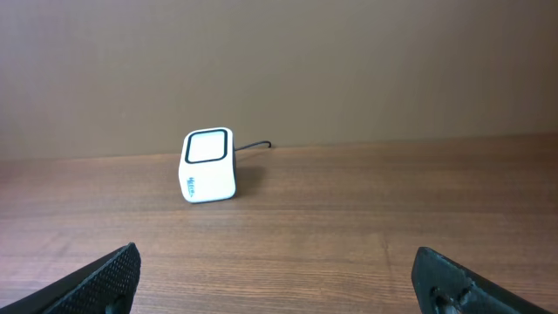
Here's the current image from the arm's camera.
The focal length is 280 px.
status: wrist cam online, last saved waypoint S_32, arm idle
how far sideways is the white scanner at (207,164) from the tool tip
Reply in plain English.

0.113 meters to the left to line up with the white scanner at (207,164).

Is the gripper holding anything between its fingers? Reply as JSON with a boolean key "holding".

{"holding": false}

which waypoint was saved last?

S_32

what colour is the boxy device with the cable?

It's white, with a dark outline on its top.

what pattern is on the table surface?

wood grain with plank lines

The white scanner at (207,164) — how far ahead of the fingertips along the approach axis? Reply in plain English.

It's 0.338 meters.

